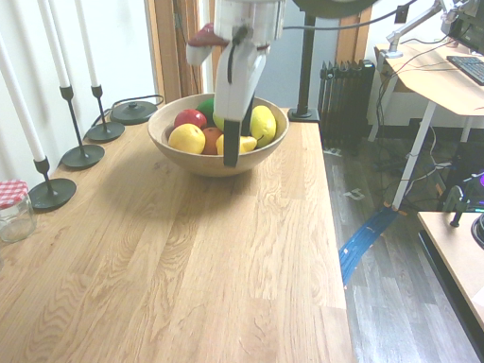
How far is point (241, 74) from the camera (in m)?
0.41
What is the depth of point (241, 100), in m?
0.42
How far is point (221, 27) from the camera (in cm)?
45.1
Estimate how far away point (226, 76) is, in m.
0.41
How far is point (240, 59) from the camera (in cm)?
40.9
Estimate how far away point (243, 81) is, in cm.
41.1
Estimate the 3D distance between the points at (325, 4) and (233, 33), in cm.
12.9
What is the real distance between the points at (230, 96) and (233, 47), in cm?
5.5
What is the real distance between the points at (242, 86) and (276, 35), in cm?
9.0
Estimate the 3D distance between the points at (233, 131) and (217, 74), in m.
0.10
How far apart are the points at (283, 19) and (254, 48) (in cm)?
5.2
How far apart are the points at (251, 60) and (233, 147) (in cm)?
13.0
